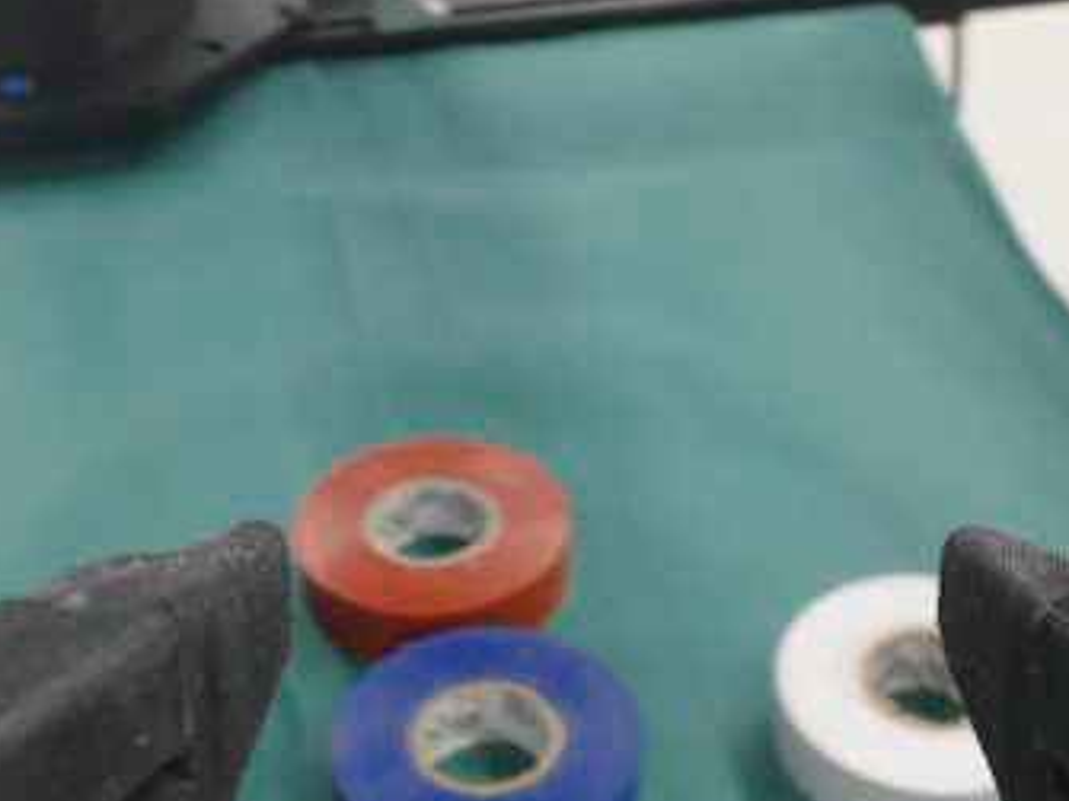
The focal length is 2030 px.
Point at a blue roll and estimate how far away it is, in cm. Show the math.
Pixel: (493, 741)
Edges: (333, 767), (639, 767)
Span in the image = 639 − 333 = 306 px
Physical span ≈ 7.2 cm
Depth = focal length × physical span ÷ span in the image = 2030 × 7.2 ÷ 306 = 47.8 cm
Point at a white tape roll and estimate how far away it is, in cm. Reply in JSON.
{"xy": [875, 735], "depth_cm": 49.0}
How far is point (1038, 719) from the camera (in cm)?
15.1
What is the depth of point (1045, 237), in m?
2.231
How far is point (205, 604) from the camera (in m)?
0.142
